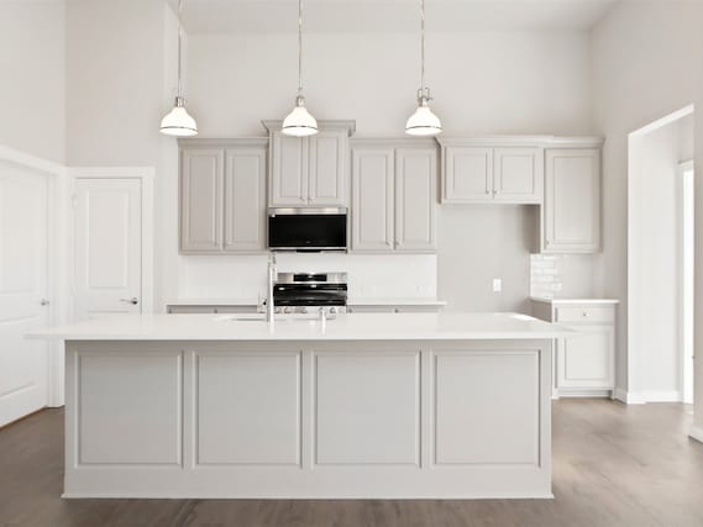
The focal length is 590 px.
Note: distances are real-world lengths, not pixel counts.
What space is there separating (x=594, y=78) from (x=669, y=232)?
1.74 metres

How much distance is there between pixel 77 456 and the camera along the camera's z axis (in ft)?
10.1

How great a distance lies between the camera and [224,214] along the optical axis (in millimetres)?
5650

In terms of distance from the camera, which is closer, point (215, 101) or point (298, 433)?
point (298, 433)

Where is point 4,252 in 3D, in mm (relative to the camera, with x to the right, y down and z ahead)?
(-2613, -84, 4469)

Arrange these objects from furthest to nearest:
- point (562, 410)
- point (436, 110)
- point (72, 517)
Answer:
1. point (436, 110)
2. point (562, 410)
3. point (72, 517)

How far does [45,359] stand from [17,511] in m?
2.41

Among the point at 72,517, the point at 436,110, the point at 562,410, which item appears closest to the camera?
the point at 72,517

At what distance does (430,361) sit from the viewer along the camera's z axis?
121 inches

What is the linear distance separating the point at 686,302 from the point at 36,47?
5.99 metres

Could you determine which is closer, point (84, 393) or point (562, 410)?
point (84, 393)

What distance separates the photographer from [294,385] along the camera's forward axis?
307 centimetres

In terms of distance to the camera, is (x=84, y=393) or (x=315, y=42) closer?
(x=84, y=393)

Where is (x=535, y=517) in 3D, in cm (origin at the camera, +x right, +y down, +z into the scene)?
(87, 121, 279)

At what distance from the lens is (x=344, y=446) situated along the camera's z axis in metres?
3.06

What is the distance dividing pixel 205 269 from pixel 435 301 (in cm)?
234

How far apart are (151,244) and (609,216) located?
421cm

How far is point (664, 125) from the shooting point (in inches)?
193

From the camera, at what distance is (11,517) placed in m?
2.82

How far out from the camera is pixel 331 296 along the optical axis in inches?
230

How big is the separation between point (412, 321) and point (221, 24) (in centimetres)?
397

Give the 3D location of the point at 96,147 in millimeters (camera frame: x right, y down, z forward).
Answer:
(-2269, -1035, 5286)

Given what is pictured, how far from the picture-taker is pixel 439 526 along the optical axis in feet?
8.89
